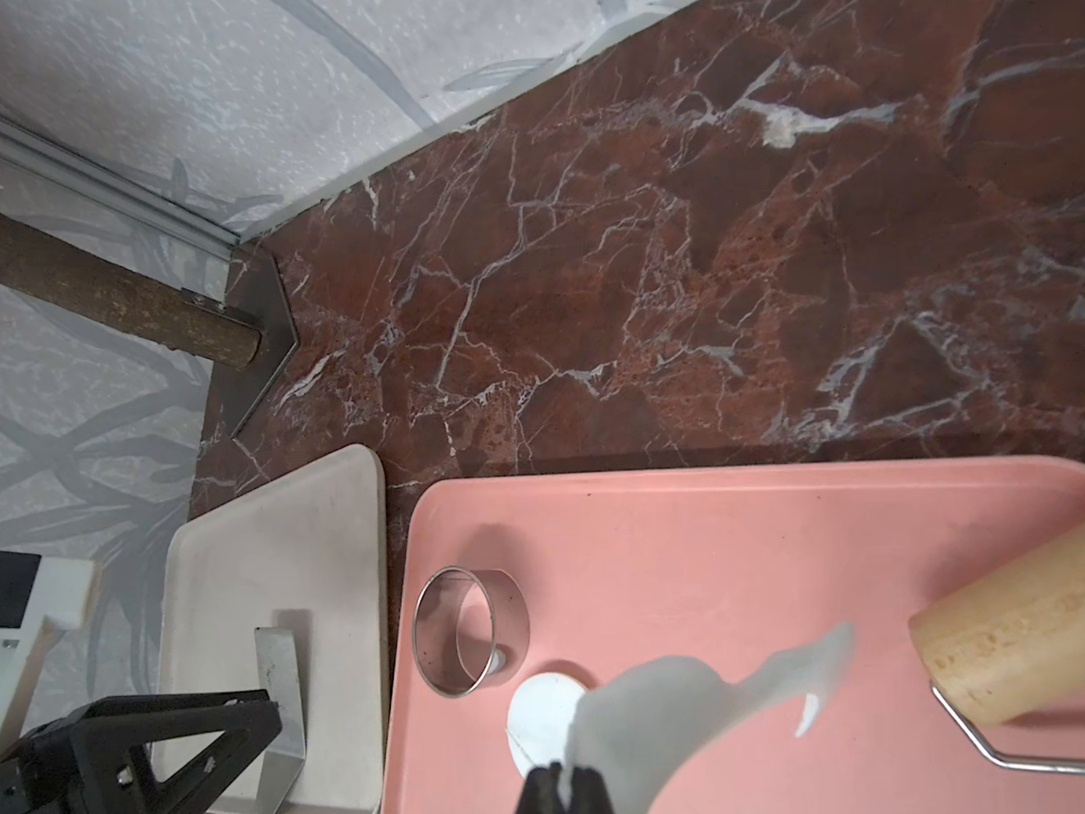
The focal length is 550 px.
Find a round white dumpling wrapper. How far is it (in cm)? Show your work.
Position in the image: (542, 711)
Edge pixels: (520, 774), (557, 672)
Size in the image = sqrt((557 - 520)^2 + (774 - 672)^2) = 109 px
True size: about 6.3 cm
Distance = focal length * true size / size in the image = 550 * 6.3 / 109 = 31.8 cm
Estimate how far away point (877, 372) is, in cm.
25.4
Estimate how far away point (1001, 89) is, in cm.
24.2
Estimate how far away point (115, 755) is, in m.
0.234
